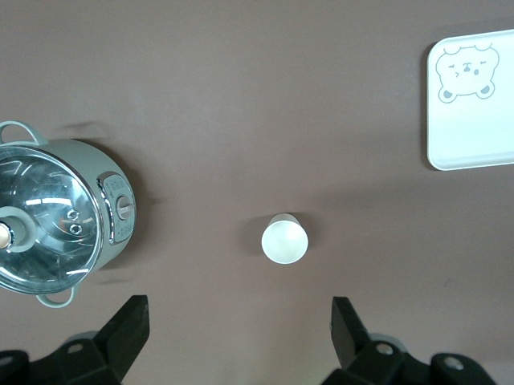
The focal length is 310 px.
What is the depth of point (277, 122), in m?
0.562
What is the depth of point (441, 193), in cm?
57.4
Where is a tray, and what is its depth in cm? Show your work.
Pixel: (470, 68)
Edge pixels: (470, 35), (470, 167)
Apparent span = 167 − 35 = 132 px
True span ≈ 22.1 cm
Distance from the camera = focal length × true span / apparent span = 310 × 22.1 / 132 = 51.9 cm
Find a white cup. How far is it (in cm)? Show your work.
Pixel: (284, 242)
Edge pixels: (268, 224), (301, 257)
Apparent span = √((301 − 268)² + (257 − 224)²) = 47 px
True span ≈ 7.7 cm
Distance from the camera = focal length × true span / apparent span = 310 × 7.7 / 47 = 50.8 cm
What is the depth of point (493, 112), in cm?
53.7
